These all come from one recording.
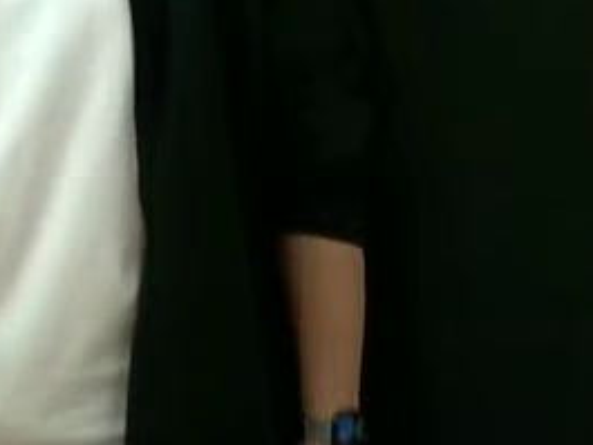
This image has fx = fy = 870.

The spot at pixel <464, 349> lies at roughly 85.5 cm from the camera.
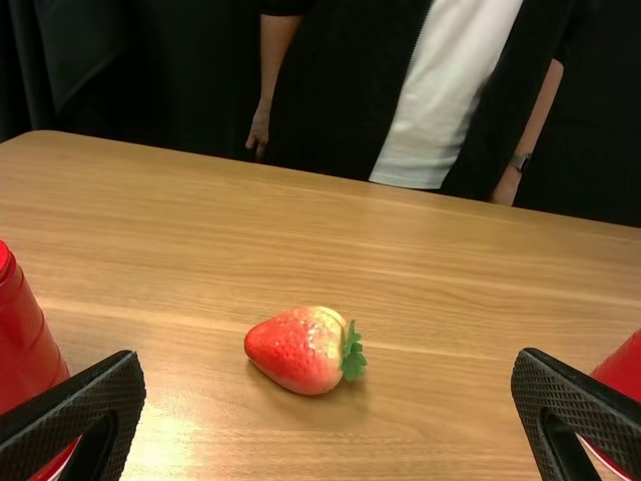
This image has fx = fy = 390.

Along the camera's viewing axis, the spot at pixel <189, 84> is 61.5 cm out.
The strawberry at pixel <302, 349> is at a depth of 24.7 cm.
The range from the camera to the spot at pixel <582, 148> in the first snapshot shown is 83.3 cm.
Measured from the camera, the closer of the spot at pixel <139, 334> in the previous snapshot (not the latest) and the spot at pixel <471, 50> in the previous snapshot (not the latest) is the spot at pixel <139, 334> in the previous snapshot (not the latest).
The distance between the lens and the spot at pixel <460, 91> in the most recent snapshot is 59.6 cm.
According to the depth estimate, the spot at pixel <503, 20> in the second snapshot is 55.4 cm from the camera.
